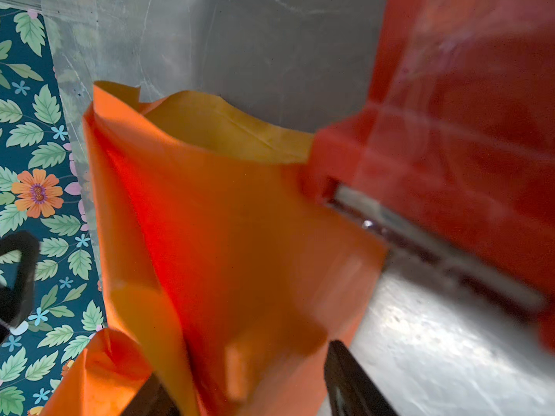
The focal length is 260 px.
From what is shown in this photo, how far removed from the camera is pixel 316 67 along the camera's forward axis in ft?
0.391

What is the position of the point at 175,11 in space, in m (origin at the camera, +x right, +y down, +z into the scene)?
(-0.075, -0.134, 0.182)

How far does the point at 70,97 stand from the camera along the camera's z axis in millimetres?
448

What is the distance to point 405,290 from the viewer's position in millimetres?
113

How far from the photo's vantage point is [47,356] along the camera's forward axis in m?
0.615

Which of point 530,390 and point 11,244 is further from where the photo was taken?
point 11,244

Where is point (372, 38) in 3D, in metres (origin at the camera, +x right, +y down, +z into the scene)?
(0.036, -0.061, 0.102)

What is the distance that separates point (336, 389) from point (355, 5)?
0.423 feet

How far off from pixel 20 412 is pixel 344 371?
36.50 inches

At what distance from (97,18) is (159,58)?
165mm

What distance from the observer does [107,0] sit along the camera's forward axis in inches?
10.22

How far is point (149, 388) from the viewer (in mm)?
68

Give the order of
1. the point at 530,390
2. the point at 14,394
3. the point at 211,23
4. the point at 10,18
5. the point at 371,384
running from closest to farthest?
the point at 371,384, the point at 530,390, the point at 211,23, the point at 10,18, the point at 14,394

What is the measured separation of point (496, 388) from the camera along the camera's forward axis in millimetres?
99

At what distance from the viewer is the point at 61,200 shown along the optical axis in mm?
595

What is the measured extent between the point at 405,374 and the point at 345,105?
114 mm

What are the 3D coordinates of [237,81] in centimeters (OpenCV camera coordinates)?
(-2.4, -7.1, 15.4)

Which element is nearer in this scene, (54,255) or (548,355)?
(548,355)

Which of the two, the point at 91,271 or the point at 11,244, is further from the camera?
the point at 91,271

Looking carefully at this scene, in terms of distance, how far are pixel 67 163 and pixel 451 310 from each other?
2.542 feet

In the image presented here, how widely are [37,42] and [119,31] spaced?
492 mm

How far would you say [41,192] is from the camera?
0.567 metres

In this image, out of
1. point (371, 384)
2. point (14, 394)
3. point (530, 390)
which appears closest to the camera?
point (371, 384)
